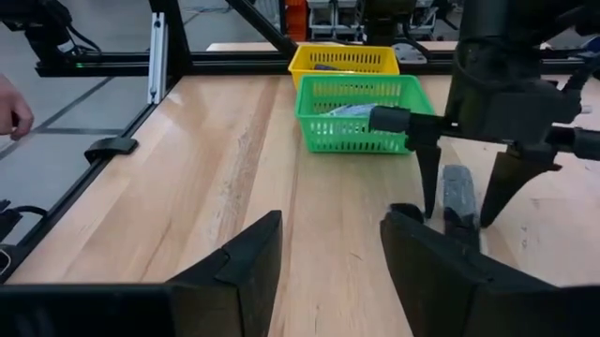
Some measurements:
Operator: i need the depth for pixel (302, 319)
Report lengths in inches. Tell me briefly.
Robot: Roughly 8.7 inches from the viewpoint.
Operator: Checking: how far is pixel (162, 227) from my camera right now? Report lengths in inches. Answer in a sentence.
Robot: It's 11.3 inches away.
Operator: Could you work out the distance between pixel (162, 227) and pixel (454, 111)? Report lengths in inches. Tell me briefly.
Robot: Just about 10.7 inches.
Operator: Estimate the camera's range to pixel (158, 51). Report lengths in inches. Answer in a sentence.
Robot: Its depth is about 19.1 inches.
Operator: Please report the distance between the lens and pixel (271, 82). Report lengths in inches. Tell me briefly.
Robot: 20.7 inches.
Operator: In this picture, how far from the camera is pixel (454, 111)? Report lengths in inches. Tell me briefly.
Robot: Somewhere near 9.5 inches.
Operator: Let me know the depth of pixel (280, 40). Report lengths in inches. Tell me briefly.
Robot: Roughly 20.5 inches from the viewpoint.
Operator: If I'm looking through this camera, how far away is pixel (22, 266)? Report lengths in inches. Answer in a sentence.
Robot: It's about 10.2 inches away.
